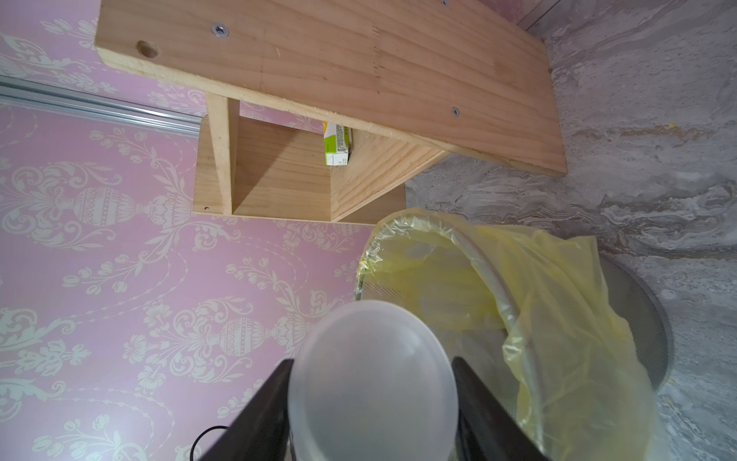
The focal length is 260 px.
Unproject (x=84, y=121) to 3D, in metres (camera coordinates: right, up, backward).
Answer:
(-0.630, 0.214, -0.570)

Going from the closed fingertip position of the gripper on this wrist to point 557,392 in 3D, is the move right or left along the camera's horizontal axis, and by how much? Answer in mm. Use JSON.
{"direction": "right", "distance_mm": 92}

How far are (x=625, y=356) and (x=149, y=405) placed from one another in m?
0.760

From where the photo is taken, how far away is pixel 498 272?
0.513 ft

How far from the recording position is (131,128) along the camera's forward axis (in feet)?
1.996

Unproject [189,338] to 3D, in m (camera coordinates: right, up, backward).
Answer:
(-0.404, -0.235, -0.581)

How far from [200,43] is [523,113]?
350 millimetres

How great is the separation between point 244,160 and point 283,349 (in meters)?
0.443

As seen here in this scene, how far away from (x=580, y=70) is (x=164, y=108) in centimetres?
82.7

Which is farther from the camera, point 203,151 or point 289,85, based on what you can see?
point 203,151

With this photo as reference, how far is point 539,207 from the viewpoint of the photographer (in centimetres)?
39.3

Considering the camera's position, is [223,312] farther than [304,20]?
Yes

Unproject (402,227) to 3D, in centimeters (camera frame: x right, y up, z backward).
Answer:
(3.2, -0.1, -24.3)

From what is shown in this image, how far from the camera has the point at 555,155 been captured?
352 millimetres

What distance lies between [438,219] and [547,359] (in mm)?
102

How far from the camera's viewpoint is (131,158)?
1.958ft

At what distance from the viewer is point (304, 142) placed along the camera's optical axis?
0.603 m

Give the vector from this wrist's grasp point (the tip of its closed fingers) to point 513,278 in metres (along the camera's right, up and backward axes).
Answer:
(0.087, 0.021, -0.061)

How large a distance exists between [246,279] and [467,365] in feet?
2.203

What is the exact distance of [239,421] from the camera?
66 mm

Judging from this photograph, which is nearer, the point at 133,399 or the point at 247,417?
the point at 247,417

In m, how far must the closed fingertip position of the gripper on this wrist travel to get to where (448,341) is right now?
0.296

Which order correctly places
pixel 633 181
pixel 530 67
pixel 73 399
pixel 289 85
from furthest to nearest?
pixel 73 399, pixel 530 67, pixel 633 181, pixel 289 85

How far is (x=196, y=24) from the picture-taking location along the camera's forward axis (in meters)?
0.168

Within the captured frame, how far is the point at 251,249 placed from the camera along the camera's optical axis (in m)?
0.676

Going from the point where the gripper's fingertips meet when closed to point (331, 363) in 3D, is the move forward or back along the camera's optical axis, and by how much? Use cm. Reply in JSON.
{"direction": "back", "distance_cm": 1.7}

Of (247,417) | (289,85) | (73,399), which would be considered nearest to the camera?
(247,417)
